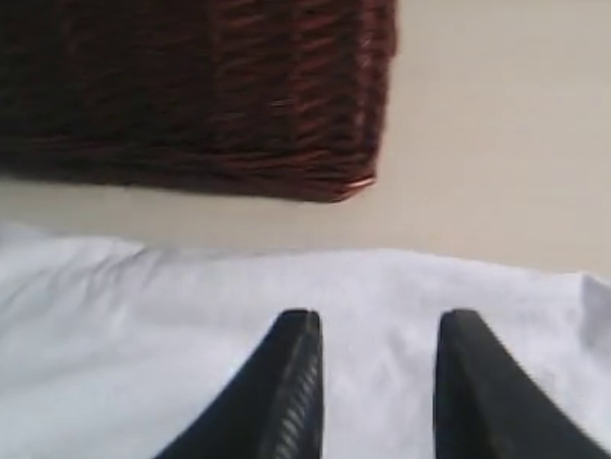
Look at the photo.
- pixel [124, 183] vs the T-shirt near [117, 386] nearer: The T-shirt near [117, 386].
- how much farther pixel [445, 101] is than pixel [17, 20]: 0.136m.
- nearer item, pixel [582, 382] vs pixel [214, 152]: Pixel [582, 382].
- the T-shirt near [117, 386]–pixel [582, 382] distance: 0.242m.
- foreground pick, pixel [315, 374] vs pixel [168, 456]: Pixel [168, 456].
